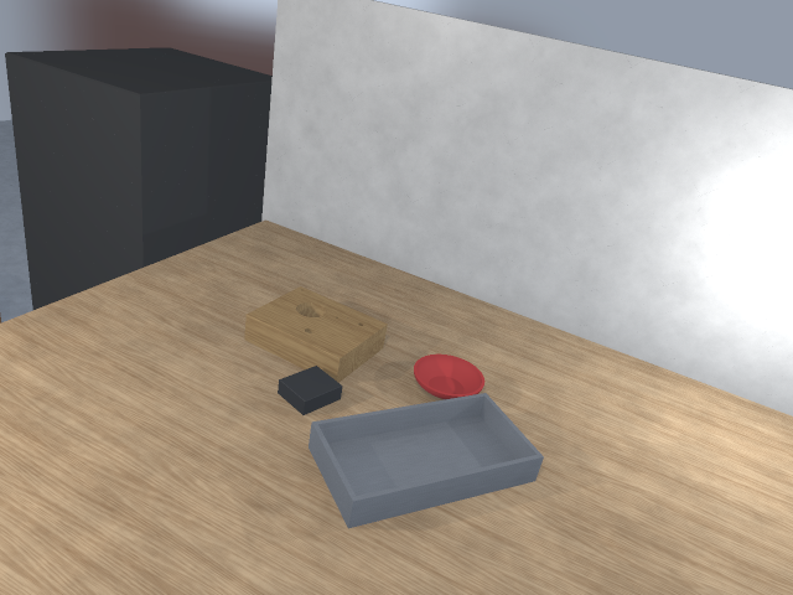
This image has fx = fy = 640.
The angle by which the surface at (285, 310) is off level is 0 deg.
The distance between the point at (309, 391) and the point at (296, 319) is 17 centimeters.
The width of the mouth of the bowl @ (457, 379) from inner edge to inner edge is 11 centimeters.
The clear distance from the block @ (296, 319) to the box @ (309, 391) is 1 centimeter.
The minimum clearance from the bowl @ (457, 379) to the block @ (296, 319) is 8 centimeters.
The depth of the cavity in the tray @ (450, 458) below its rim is 4 centimeters.
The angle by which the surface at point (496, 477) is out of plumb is 0 deg.
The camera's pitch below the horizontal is 27 deg.
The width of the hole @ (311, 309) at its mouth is 5 centimeters.
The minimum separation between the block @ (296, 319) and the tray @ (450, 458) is 13 centimeters.
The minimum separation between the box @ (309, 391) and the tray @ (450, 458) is 7 centimeters.
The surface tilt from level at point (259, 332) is 90 deg.
